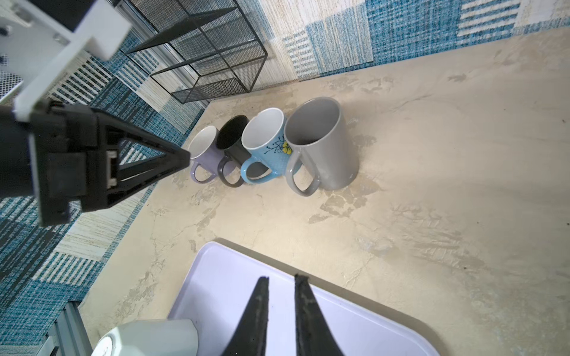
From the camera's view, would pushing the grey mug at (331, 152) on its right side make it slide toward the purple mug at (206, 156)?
Yes

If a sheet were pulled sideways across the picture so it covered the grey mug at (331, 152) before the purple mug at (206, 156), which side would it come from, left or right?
Right

